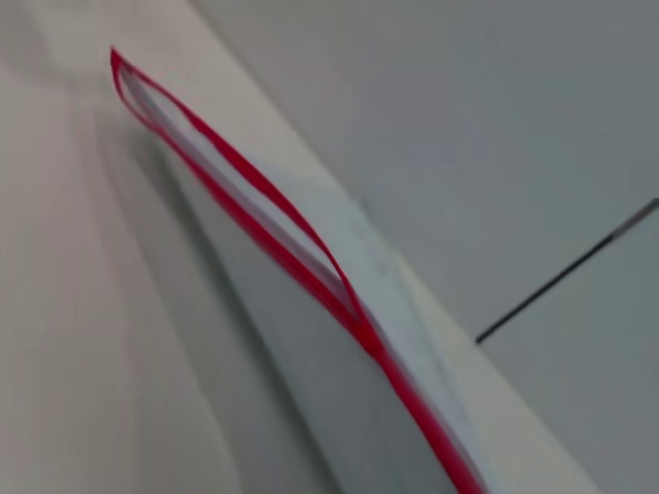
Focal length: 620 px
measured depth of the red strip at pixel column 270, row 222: 39 cm
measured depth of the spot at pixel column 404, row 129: 46 cm
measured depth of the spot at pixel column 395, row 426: 33 cm
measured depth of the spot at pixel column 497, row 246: 44 cm
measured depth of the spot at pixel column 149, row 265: 30 cm
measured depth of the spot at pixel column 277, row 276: 35 cm
